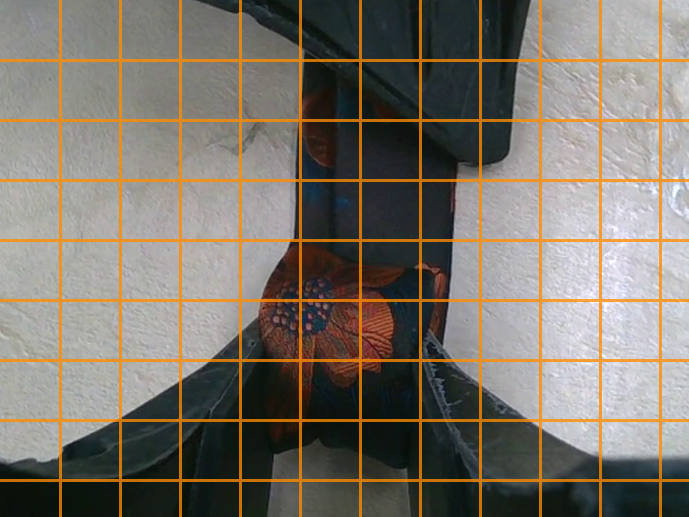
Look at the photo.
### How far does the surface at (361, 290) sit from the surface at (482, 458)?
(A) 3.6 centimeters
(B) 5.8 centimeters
(B)

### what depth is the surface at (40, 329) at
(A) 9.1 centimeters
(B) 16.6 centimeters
(B)

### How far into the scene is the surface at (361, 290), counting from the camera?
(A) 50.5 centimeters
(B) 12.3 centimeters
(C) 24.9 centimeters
(B)

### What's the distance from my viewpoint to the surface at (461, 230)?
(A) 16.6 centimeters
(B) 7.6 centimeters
(A)

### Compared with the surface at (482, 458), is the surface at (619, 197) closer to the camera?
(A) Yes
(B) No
(B)

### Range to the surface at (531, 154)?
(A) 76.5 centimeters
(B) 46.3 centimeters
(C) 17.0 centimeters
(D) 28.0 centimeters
(C)

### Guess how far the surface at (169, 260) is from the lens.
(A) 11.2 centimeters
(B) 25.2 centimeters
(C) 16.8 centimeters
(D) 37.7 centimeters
(C)

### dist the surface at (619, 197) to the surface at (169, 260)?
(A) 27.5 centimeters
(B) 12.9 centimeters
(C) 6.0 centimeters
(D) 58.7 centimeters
(B)

